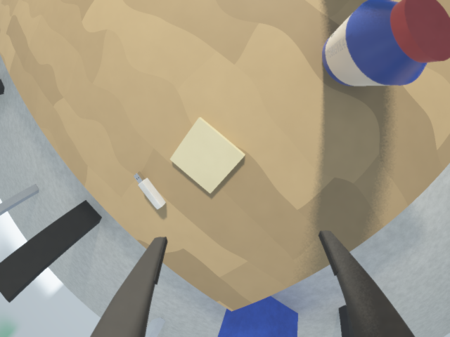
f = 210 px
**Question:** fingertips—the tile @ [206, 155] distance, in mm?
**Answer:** About 104 mm.

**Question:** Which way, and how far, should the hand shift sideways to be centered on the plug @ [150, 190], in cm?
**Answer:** Left 10.3 cm.

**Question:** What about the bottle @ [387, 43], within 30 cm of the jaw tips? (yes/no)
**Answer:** Yes.

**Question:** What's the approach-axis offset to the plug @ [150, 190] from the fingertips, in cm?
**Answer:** About 10.3 cm.

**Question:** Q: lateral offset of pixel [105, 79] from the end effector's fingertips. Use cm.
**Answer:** Left 16.0 cm.

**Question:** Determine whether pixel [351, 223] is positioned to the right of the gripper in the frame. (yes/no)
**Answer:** Yes.

